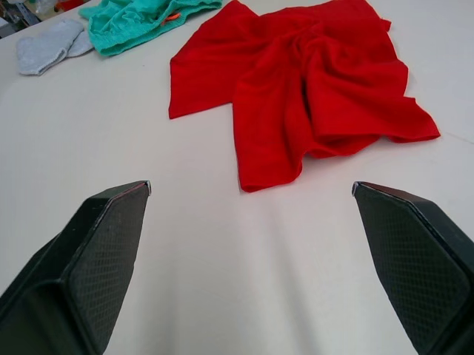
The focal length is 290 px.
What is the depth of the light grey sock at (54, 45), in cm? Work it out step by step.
Actual size ~ 10.5 cm
Opposite edges: (19, 61), (77, 36)
Apparent size = sqrt((77 - 19)**2 + (61 - 36)**2) = 63 px
Distance from the camera = focal length * actual size / apparent size = 290 * 10.5 / 63 = 48.3 cm
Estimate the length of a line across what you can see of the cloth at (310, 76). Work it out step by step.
Actual size ~ 25.3 cm
Opposite edges: (172, 118), (394, 51)
Apparent size = sqrt((394 - 172)**2 + (118 - 51)**2) = 232 px
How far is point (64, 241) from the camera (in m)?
0.060
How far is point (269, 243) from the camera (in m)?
0.217
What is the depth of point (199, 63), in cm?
38.0
